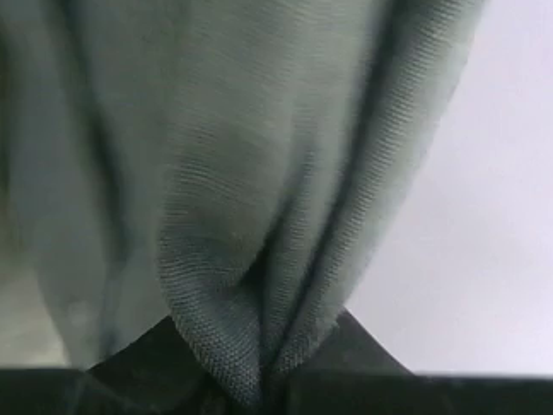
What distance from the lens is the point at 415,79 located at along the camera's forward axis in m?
0.097

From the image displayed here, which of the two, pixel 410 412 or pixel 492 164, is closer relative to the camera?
pixel 410 412

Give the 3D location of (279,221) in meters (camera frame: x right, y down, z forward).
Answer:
(0.000, 0.002, 0.102)

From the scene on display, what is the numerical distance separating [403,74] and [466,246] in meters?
0.335

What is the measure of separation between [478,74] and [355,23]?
28.2 centimetres

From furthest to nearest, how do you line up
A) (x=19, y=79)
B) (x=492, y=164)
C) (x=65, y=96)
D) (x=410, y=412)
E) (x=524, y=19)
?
(x=492, y=164) → (x=524, y=19) → (x=19, y=79) → (x=65, y=96) → (x=410, y=412)

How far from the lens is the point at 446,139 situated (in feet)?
1.258

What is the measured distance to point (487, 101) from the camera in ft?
1.189

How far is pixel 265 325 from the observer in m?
0.094

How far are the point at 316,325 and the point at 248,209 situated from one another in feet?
0.066

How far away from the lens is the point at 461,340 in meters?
0.451

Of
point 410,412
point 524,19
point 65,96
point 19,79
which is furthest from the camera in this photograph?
point 524,19

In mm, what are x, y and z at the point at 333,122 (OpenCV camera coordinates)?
(9, -13, 99)

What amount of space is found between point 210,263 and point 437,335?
38.4 centimetres

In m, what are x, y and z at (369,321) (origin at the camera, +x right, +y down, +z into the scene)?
(0.066, 0.080, 0.475)

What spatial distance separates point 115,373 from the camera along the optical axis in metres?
0.077

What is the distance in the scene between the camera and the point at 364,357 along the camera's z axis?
8.2 cm

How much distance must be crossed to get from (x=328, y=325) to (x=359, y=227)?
1.6 cm

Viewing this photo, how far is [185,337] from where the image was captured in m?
0.090

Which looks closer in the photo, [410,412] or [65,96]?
[410,412]

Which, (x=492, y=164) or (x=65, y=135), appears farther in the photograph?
(x=492, y=164)

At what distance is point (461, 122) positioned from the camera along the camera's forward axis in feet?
1.229
